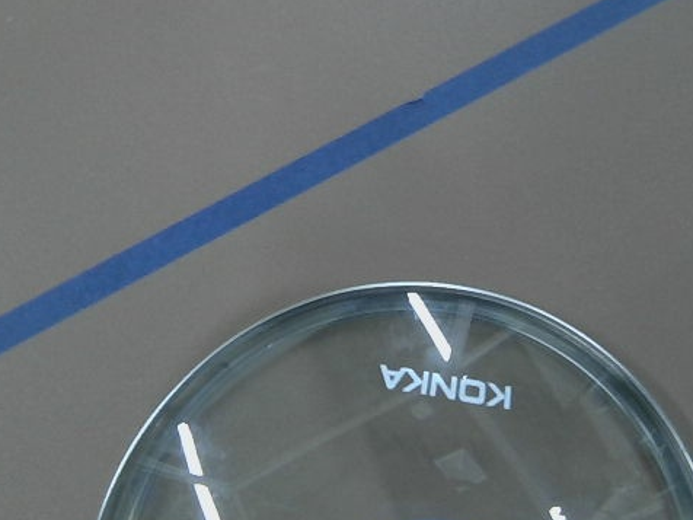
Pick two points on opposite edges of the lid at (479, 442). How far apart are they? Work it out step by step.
Actual size ~ 15.9 cm
Edges: (134, 442), (679, 442)
Size in pixels = 679 - 134 = 545 px
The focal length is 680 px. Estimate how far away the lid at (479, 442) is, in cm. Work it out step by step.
Depth = focal length * actual size / size in pixels = 680 * 15.9 / 545 = 19.8 cm
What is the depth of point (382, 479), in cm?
19.6
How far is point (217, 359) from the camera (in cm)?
19.9
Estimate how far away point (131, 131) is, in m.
0.211
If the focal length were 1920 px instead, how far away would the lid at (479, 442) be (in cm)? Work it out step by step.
Depth = focal length * actual size / size in pixels = 1920 * 15.9 / 545 = 56.0 cm
